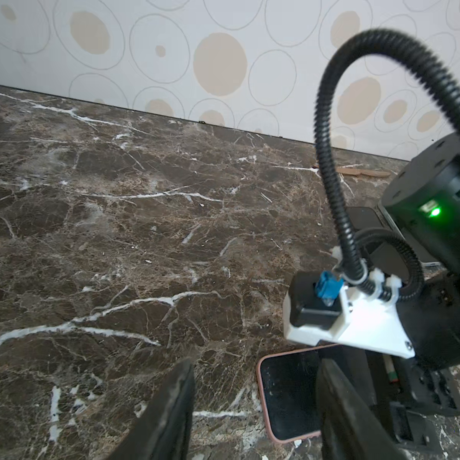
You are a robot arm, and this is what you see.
Q1. How far forward is the pink phone case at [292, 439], measured from the fingertips along where the gripper points?
A1. 7.8 cm.

Q2. Determine the left-right offset of the pink phone case from the fingertips.
A2. 3.9 cm to the right.

Q3. how about the pink phone case, up or down from the gripper axis in the gripper cam?
A3. Down.

